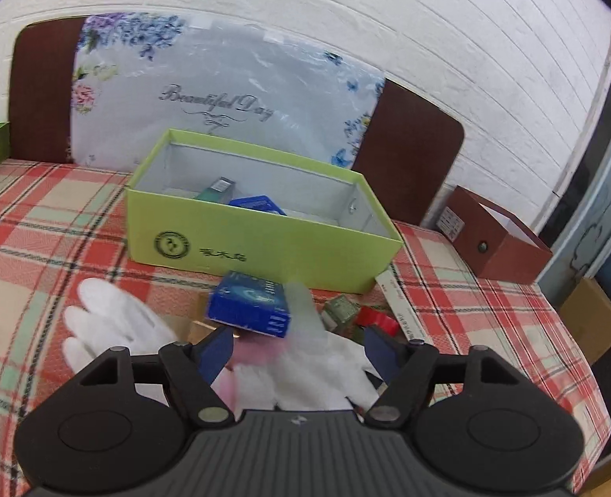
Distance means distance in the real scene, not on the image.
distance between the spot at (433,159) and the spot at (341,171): 0.226m
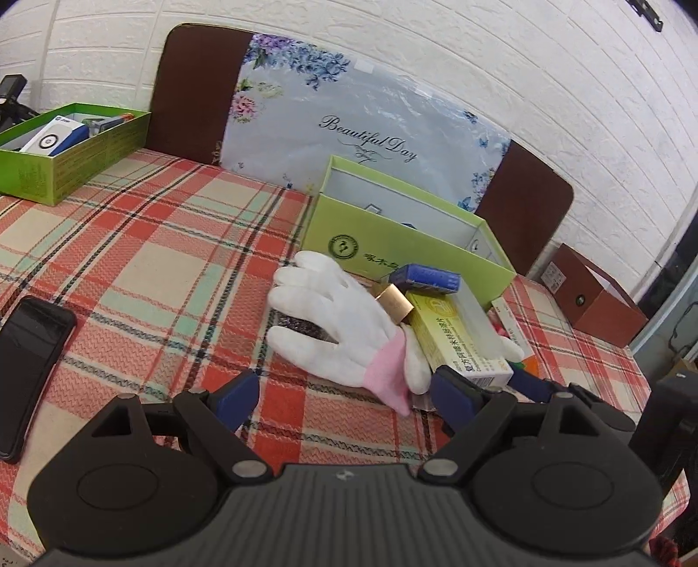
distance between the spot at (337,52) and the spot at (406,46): 0.118m
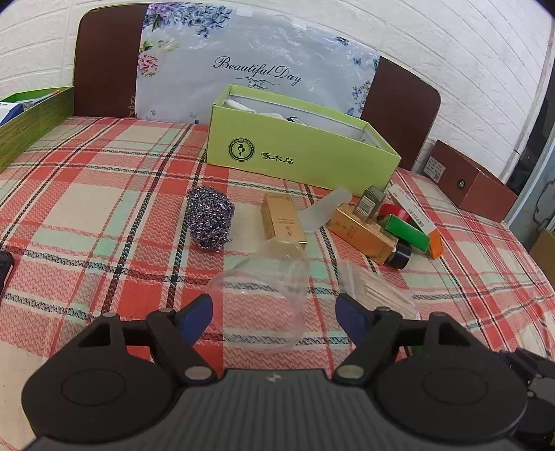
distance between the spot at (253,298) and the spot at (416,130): 0.591m
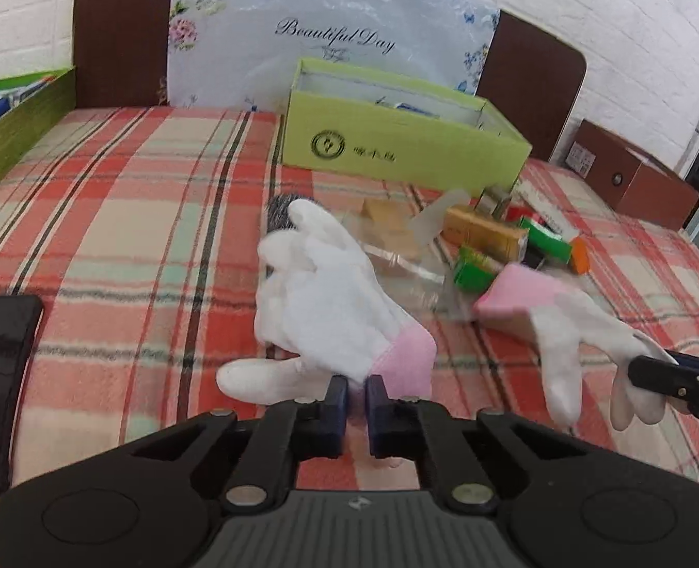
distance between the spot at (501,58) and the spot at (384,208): 0.406m
